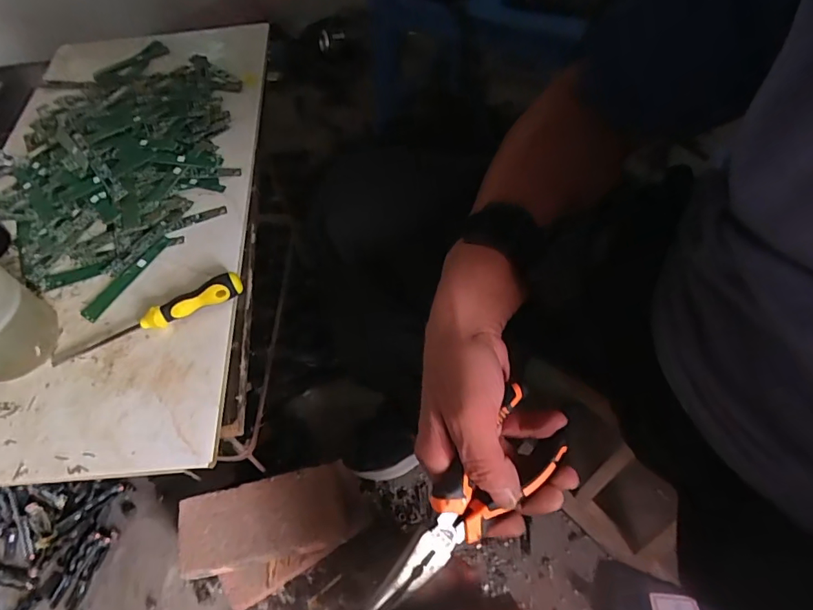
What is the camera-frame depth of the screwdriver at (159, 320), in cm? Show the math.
Opposite edges: (52, 361), (242, 280)
Real span across the line of sight ≈ 16.9 cm
Apparent span = √((242 - 52)² + (361 - 280)²) = 207 px
Focal length ≈ 480 px
Distance from the camera = focal length · real span / apparent span = 480 · 16.9 / 207 = 39.2 cm
